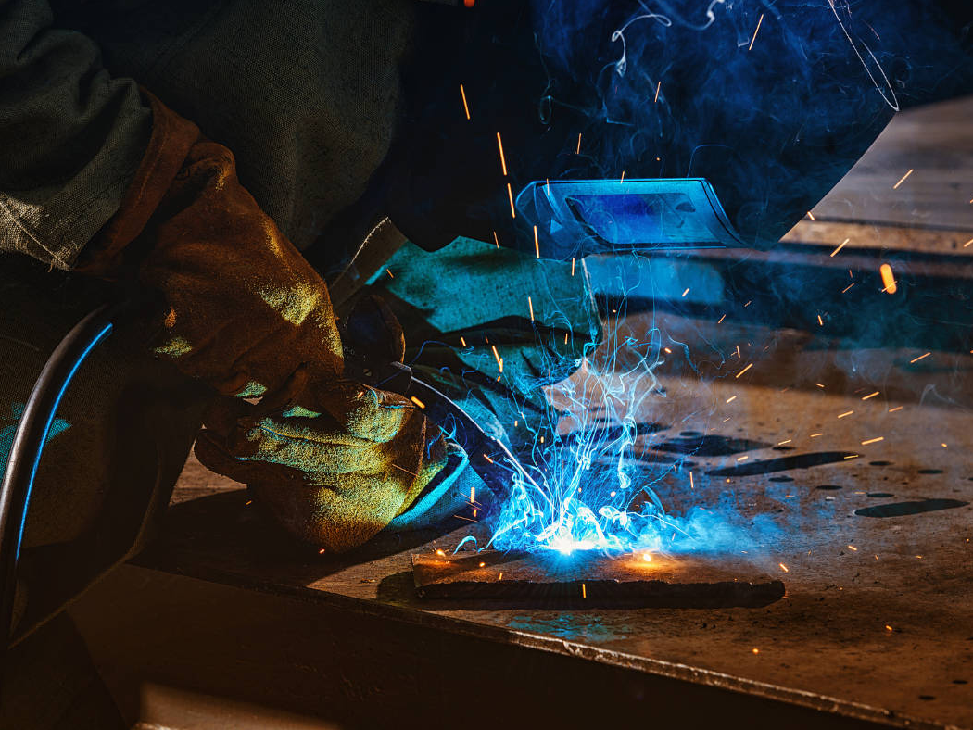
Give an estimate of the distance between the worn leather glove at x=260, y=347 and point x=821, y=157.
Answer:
13.6 inches
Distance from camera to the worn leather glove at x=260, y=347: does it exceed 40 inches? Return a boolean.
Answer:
false
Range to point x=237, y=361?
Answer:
I'd say 24.6 inches.
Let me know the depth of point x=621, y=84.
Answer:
It's about 25.9 inches away.
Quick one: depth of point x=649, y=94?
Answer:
The camera is 25.9 inches from point x=649, y=94.
